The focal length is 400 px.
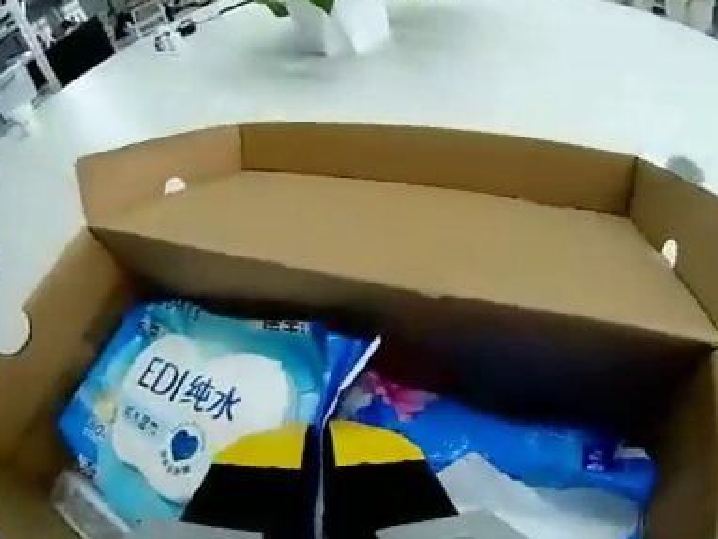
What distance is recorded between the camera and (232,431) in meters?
0.136

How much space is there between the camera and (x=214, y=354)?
167 millimetres

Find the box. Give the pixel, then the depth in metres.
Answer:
(373, 229), 0.169 metres

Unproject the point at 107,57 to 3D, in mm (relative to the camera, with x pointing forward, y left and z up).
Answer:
(1889, 1597, 1373)

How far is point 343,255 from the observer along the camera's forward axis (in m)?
0.140

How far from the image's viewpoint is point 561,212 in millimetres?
207

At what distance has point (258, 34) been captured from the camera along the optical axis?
0.677m

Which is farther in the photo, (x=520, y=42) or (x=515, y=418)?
(x=520, y=42)

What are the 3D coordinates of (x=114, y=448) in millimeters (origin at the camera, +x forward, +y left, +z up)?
(145, 111, -86)

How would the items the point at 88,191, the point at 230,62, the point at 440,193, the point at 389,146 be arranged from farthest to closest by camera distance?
the point at 230,62 → the point at 389,146 → the point at 440,193 → the point at 88,191

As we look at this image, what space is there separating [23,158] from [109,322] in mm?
789

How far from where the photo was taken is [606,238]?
166 millimetres

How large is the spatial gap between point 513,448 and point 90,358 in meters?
0.219

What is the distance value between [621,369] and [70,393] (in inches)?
10.30

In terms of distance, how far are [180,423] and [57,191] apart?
1.605ft

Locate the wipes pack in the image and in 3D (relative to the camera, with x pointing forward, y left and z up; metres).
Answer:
(195, 407), at (0.149, 0.068, -0.059)

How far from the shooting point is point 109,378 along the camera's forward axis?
0.170 m

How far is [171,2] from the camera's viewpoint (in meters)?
3.801

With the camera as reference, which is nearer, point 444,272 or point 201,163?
point 444,272
